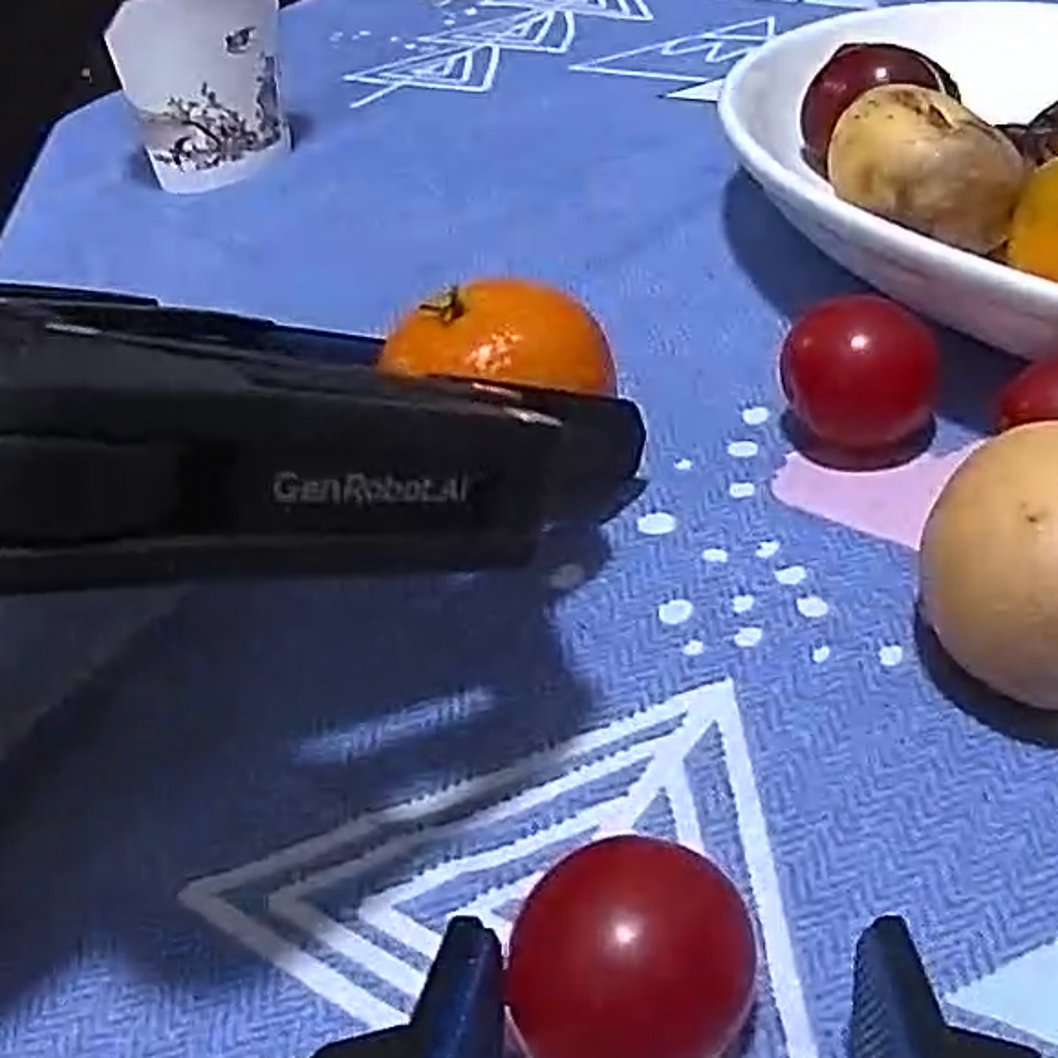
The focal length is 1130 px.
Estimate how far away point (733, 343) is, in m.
0.247
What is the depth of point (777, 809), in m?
0.161
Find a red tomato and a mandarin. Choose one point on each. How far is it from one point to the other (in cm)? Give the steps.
Red tomato: at (632, 969), depth: about 11.7 cm
Mandarin: at (498, 334), depth: about 19.0 cm
Offset across the image: about 9.4 cm
Depth offset = 19.0 - 11.7 = 7.3 cm
Distance = sqrt(offset across the image^2 + depth offset^2) = sqrt(9.4^2 + 7.3^2) = 11.9 cm
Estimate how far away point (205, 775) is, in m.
0.171
